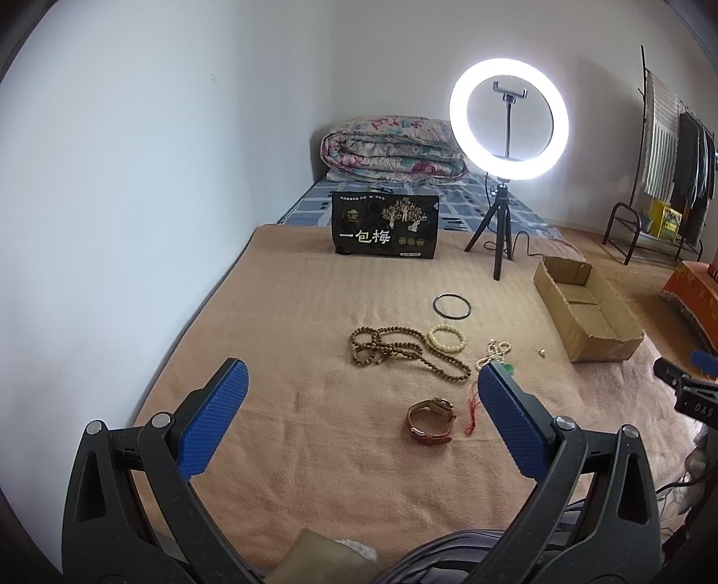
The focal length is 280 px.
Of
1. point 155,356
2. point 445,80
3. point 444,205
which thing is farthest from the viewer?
point 445,80

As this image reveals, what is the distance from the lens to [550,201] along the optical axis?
1.66 meters

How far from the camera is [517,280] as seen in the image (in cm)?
54.8

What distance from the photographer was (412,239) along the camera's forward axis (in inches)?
23.66

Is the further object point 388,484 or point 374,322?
point 374,322

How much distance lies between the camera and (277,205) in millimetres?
862

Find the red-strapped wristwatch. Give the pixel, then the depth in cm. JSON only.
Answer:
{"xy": [430, 422], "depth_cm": 29.8}

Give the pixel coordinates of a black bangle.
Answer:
[452,307]

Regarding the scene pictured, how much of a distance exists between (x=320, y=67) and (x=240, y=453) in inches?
60.80

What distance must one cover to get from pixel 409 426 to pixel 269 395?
184 mm

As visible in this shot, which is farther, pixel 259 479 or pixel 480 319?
pixel 480 319

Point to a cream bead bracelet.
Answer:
(445, 338)

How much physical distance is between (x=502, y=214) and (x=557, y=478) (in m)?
0.59

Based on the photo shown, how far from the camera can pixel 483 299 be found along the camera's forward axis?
495 mm

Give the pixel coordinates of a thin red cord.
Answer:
(471, 407)

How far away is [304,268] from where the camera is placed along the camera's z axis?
0.59 metres

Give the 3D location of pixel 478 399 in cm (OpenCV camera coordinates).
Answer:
(15.5, 15.1, 31.8)

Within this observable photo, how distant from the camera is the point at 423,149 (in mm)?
1157

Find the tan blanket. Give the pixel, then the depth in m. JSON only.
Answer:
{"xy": [292, 315], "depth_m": 0.463}

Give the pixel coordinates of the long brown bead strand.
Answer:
(400, 348)

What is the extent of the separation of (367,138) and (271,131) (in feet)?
1.81

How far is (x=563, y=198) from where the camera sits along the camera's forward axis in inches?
63.63

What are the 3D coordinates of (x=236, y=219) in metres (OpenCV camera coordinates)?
(-0.301, -0.156, 0.615)
